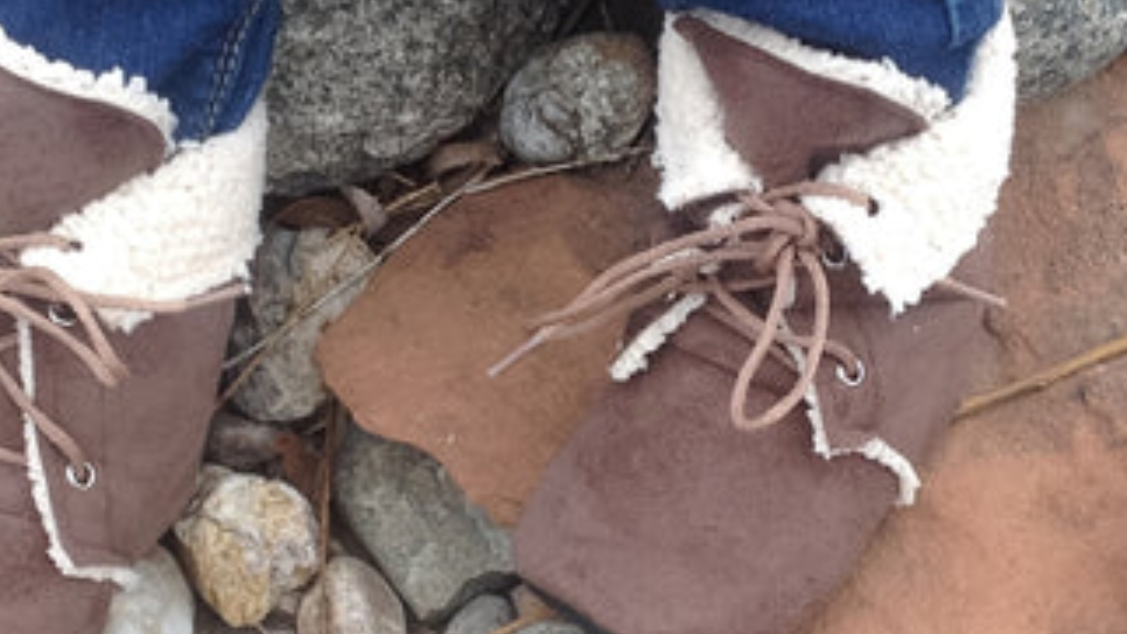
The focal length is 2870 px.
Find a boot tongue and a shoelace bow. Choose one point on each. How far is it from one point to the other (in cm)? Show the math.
Boot tongue: at (792, 110), depth ≈ 51.0 cm
Shoelace bow: at (733, 292), depth ≈ 52.8 cm
Difference in the image plane ≈ 3.3 cm
Depth difference = 52.8 − 51.0 = 1.8 cm
Total distance = √(difference in the image plane² + depth difference²) = √(3.3² + 1.8²) = 3.8 cm
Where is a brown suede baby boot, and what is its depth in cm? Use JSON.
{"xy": [12, 422], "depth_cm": 52.3}
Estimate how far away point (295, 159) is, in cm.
59.1
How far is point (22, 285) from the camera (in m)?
0.512
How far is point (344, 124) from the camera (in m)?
0.586
